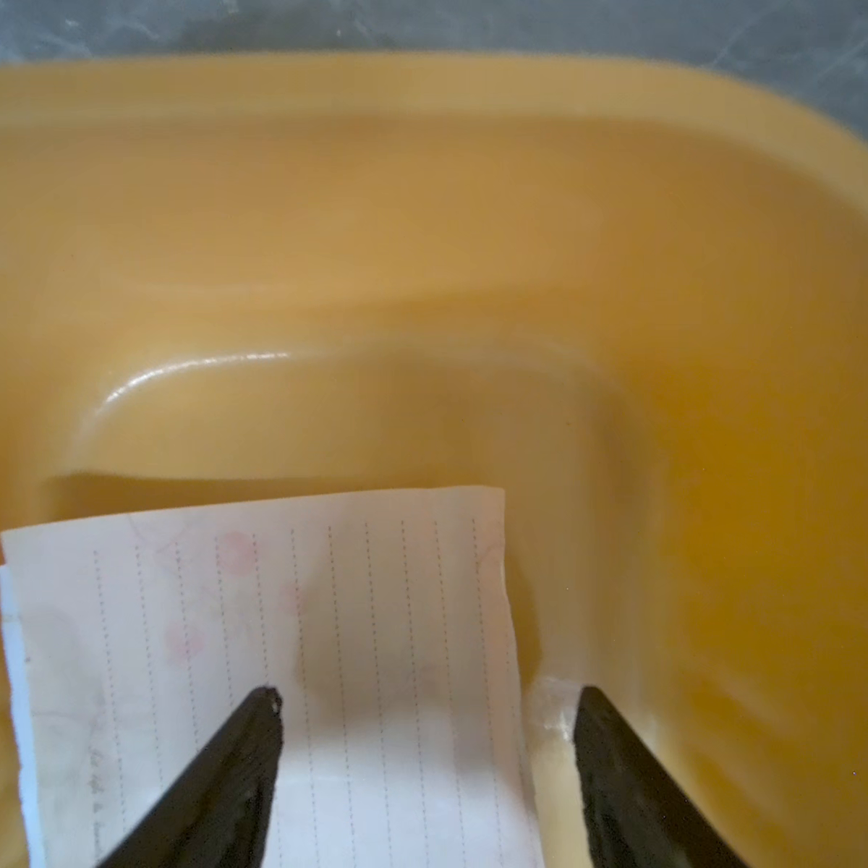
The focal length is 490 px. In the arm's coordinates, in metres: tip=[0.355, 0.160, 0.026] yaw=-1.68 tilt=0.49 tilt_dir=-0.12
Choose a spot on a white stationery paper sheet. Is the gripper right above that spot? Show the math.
White stationery paper sheet: at (340, 598)
Going straight down, the gripper lands at: (419, 688)
Offset right in the picture ≈ -0.017 m
Offset up in the picture ≈ 0.018 m
Picture right, in the arm's axes = (cos(yaw), sin(yaw)) = (cos(-1.68), sin(-1.68)) = (-0.109, -0.994)
Picture up, in the arm's axes = (-sin(yaw), cos(yaw)) = (0.994, -0.109)
Move = offset right × picture right + offset up × picture up = -0.017 × (-0.109, -0.994) + 0.018 × (0.994, -0.109) = (0.020, 0.015) m
New position = tip + move = (0.355, 0.160) + (0.020, 0.015) = (0.375, 0.175) m
Distance to move = √(0.020² + 0.015²) = 0.025 m
Lined up (within 0.02 m)? 0.025 ≥ 0.02, so no
